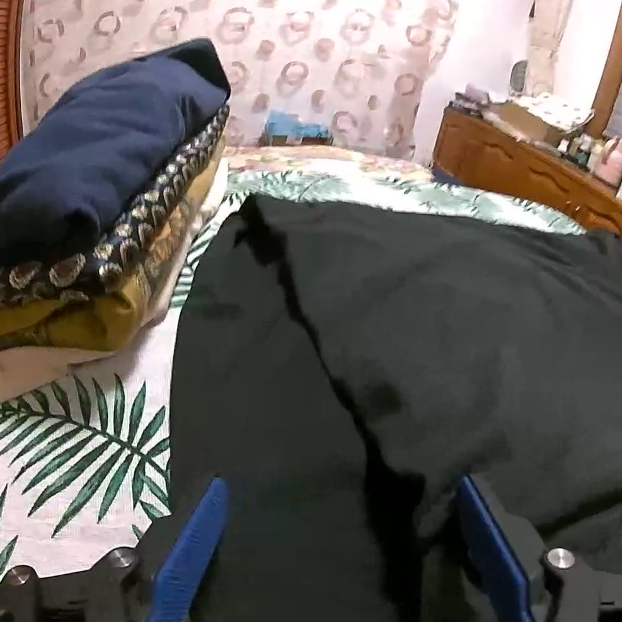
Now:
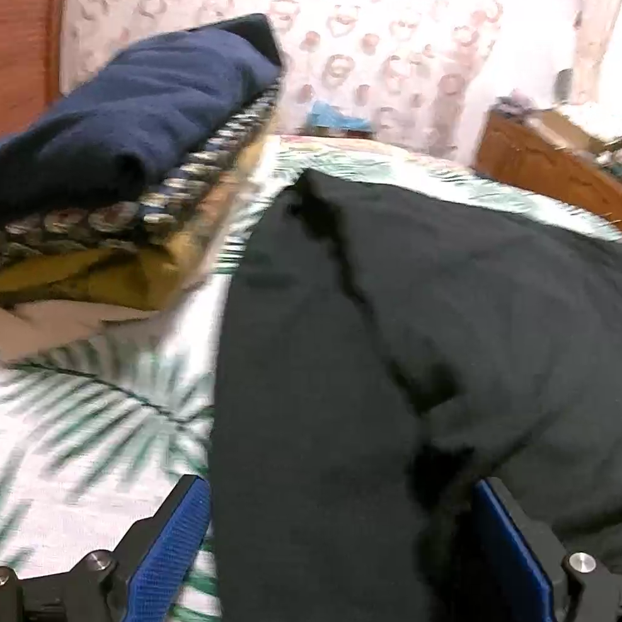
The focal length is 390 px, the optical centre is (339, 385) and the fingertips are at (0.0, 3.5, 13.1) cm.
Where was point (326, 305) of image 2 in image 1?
[274, 331]
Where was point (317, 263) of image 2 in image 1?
[266, 288]
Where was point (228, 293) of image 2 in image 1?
[177, 328]
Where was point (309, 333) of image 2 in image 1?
[256, 363]
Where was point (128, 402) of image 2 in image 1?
[96, 439]
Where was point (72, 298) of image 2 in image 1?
[38, 343]
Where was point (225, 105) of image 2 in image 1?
[168, 143]
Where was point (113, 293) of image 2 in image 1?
[74, 337]
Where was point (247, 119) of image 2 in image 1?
[192, 150]
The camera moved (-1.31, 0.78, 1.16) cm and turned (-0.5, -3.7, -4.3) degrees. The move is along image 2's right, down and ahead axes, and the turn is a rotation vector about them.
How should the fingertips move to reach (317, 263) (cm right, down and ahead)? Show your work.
In image 1: (266, 288)
Lens distortion: too large to triangulate
Estimated depth ≈ 19.7 cm
Right of the camera ≈ -1.1 cm
Down from the camera ≈ -6.4 cm
Offset = (right, down, depth) − fingertips = (-1.1, -6.4, 19.7) − (0.0, 3.5, 13.1) = (-1.1, -9.9, 6.6) cm
Is that point where the fingertips would close? no
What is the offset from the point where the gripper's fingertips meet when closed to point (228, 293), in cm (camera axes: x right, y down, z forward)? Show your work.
In image 1: (177, 328)
Lens distortion: small
With the camera's turn undone = (177, 328) rotated by (0.5, 3.7, 4.3) degrees = (210, 315)
Shift in y = 315 − 293 = 22 px
Pixels from centre = 315 − 385 = -70 px
Depth = (focal length × move down − pixels from centre × move ahead) / shift = (390 × 0.78 − (-70) × 1.16) / 22 = (304.2 − (-81.2)) / 22 = 385.4 / 22 = 17.5 cm
Right of the camera ≈ -5.2 cm
Down from the camera ≈ -4.3 cm
Offset = (right, down, depth) − fingertips = (-5.2, -4.3, 17.5) − (0.0, 3.5, 13.1) = (-5.2, -7.8, 4.4) cm
Is that point where the fingertips would close? no
